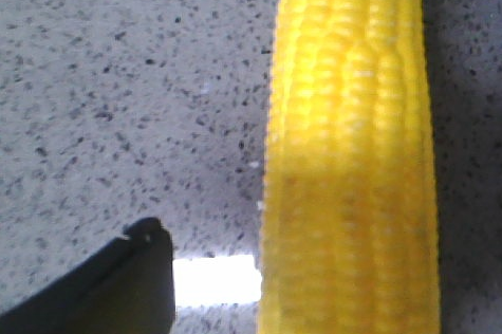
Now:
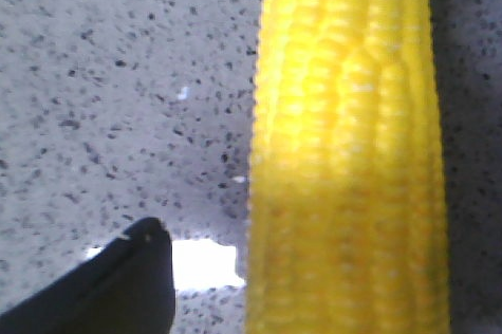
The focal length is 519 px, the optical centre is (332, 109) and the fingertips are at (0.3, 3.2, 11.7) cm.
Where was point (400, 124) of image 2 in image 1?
[395, 105]
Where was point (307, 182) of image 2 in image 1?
[316, 154]
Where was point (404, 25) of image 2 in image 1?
[399, 22]
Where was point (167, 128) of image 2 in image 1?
[191, 119]
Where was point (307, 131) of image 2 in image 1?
[316, 111]
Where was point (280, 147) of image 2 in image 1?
[293, 126]
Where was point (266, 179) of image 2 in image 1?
[281, 154]
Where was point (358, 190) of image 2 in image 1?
[360, 161]
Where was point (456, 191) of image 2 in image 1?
[447, 174]
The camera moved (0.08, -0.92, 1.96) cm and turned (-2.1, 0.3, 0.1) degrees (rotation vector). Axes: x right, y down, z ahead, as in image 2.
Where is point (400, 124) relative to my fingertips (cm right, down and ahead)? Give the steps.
Match in image 1: (395, 105)
Lens distortion: small
With the camera's turn undone = (395, 105) rotated by (2.1, -0.3, -0.1) degrees = (392, 86)
Disparity in y = 86 - 124 = -38 px
Pixels from centre = 86 - 109 = -23 px
Depth = (focal length * move down - pixels from centre * move ahead) / disparity = (519 * (-0.92) - (-23) * 1.96) / (-38) = (-477.48 - (-45.08)) / (-38) = -432.4 / (-38) = 11.4 cm
Right of the camera = (x - centre x) * depth / focal length = (400 - 332) * 11.4 / 519 = 1.5 cm
Down from the camera = (y - centre y) * depth / focal length = (124 - 109) * 11.4 / 519 = 0.3 cm
From the fingertips = (right, down, depth) - fingertips = (1.5, 0.3, 11.4) - (0.3, 3.2, 11.7) = (1.2, -2.9, -0.3) cm
Between the fingers? no
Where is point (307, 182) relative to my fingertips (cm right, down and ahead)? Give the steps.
Match in image 1: (316, 154)
Lens distortion: small
With the camera's turn undone = (316, 154) rotated by (2.1, -0.3, -0.1) degrees = (313, 135)
Disparity in y = 135 - 182 = -47 px
Pixels from centre = 135 - 109 = 26 px
Depth = (focal length * move down - pixels from centre * move ahead) / disparity = (519 * (-0.92) - 26 * 1.96) / (-47) = (-477.48 - 50.96) / (-47) = -528.44 / (-47) = 11.2 cm
Right of the camera = (x - centre x) * depth / focal length = (307 - 332) * 11.2 / 519 = -0.5 cm
Down from the camera = (y - centre y) * depth / focal length = (182 - 109) * 11.2 / 519 = 1.6 cm
From the fingertips = (right, down, depth) - fingertips = (-0.5, 1.6, 11.2) - (0.3, 3.2, 11.7) = (-0.8, -1.6, -0.5) cm
Between the fingers? maybe
